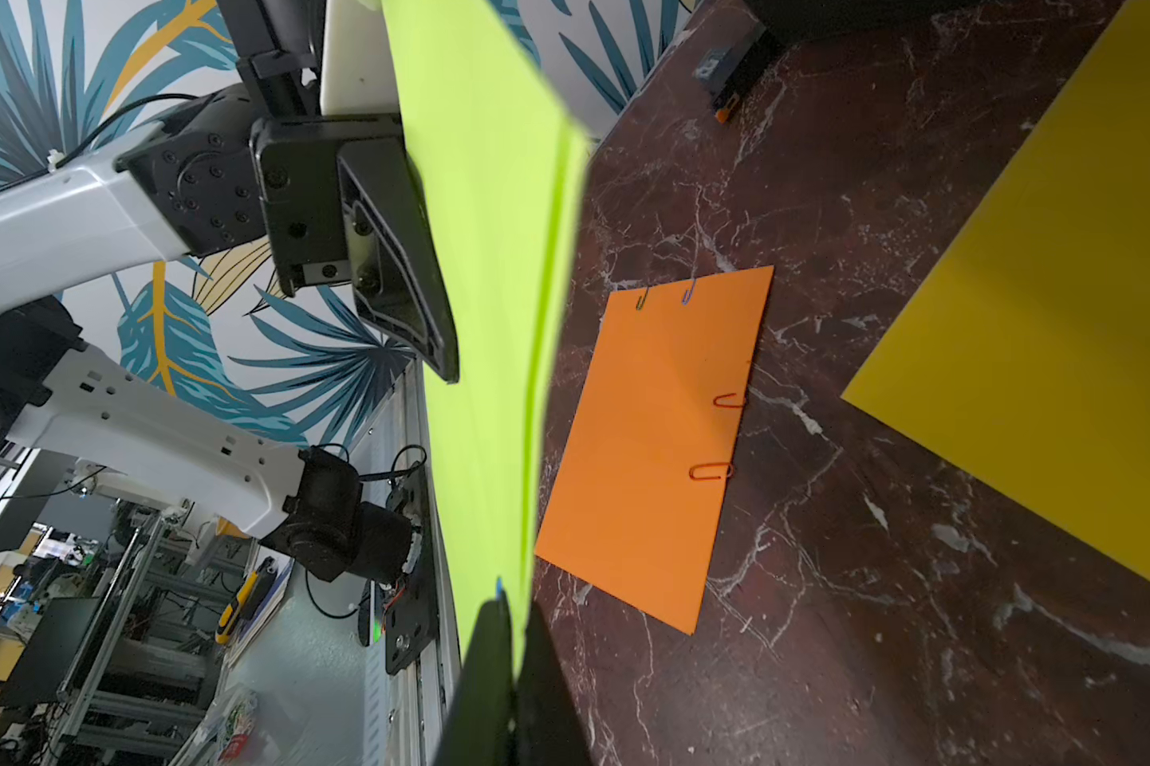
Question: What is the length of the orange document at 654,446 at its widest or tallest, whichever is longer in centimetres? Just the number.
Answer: 21.0

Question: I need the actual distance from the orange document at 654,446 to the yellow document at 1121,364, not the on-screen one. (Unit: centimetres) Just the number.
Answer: 21.6

